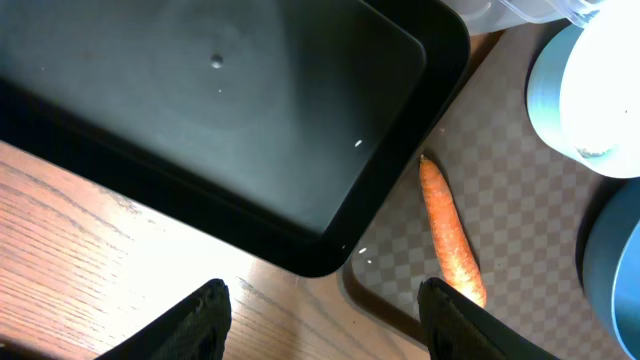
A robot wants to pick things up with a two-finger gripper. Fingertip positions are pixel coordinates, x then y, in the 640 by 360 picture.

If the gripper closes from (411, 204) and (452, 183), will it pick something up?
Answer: Yes

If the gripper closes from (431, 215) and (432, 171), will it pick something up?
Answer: No

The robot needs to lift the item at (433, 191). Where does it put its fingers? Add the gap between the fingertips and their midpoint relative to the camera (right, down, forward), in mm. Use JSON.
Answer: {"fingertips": [[415, 240], [467, 216]], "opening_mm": 45, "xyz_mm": [93, 37, 255]}

